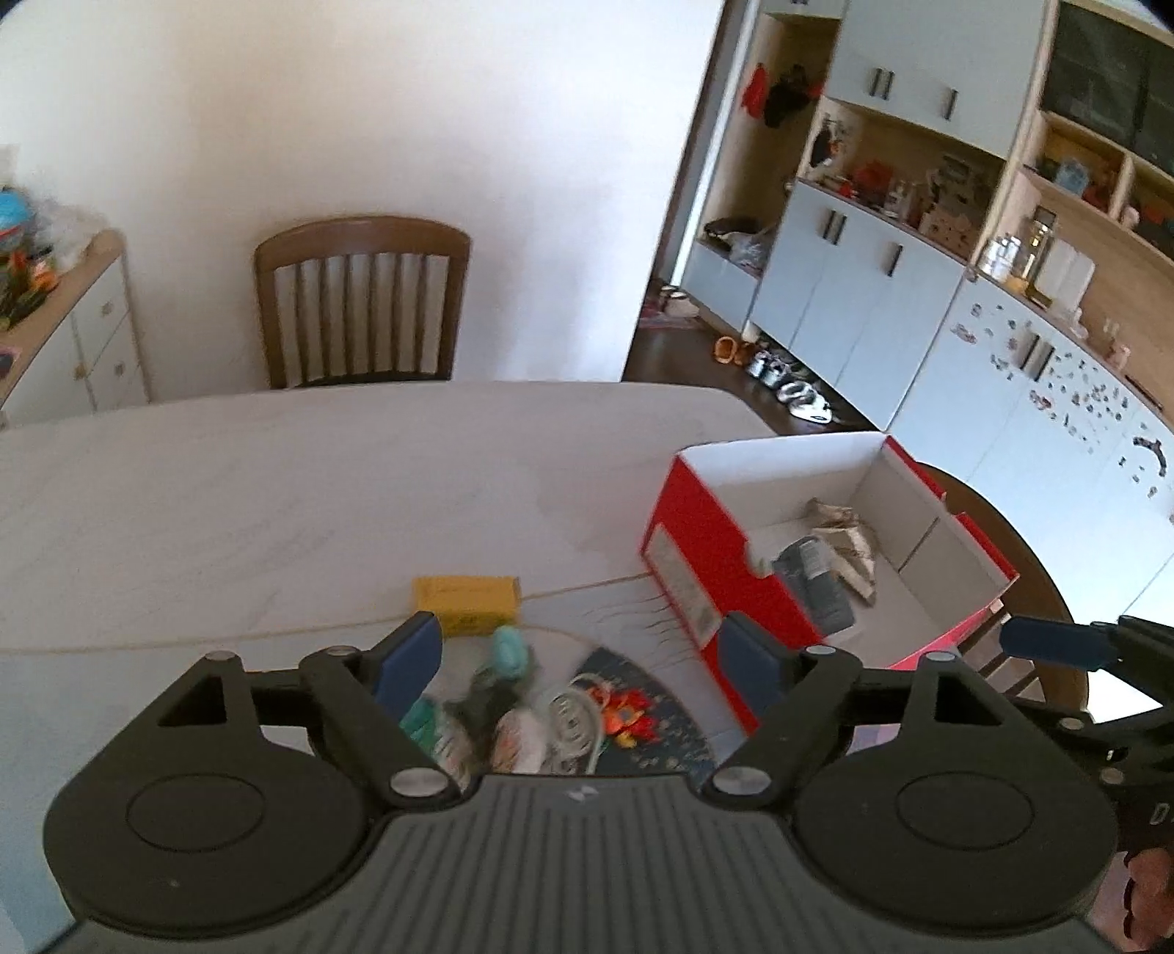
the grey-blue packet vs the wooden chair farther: The wooden chair
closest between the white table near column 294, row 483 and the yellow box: The yellow box
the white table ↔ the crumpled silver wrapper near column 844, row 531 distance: 50.9 centimetres
